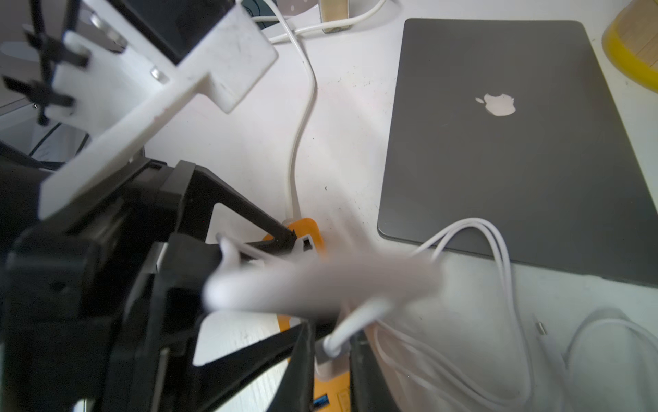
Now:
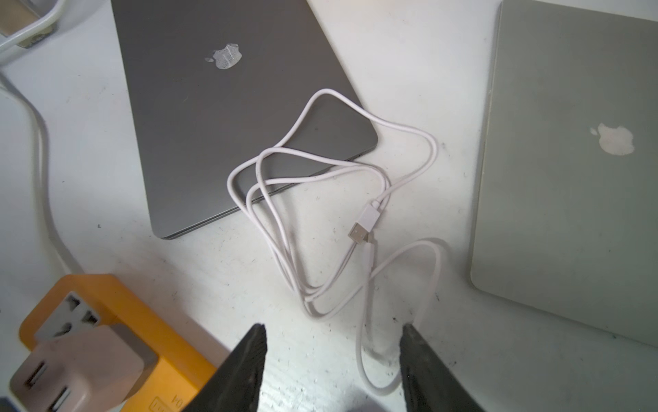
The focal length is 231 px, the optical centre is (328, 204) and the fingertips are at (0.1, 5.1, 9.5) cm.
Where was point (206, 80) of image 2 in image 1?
[466, 118]
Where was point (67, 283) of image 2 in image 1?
[307, 225]
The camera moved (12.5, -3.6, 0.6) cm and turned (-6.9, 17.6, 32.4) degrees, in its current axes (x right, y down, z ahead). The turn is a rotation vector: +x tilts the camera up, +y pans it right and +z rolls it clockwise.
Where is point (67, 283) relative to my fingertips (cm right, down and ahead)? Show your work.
In image 1: (307, 225)
Lens distortion: small
With the camera's turn undone = (307, 225) rotated by (6.9, -17.6, -32.4) degrees = (243, 228)
Shift in x = 243 - 67 = 176 px
Pixels from centre = 243 - 328 = -85 px
Depth = (focal length * move right - pixels from centre * move ahead) / shift = (231 * 12.5 - (-85) * 0.6) / 176 = (2887.5 - (-51)) / 176 = 2938.5 / 176 = 16.7 cm
Right of the camera: about -18.9 cm
Down from the camera: about 5.3 cm
From the fingertips = (right, down, depth) - fingertips = (-18.9, 5.3, 16.7) - (0.1, 5.1, 9.5) = (-19.0, 0.2, 7.2) cm
Is that point where the fingertips would close? no
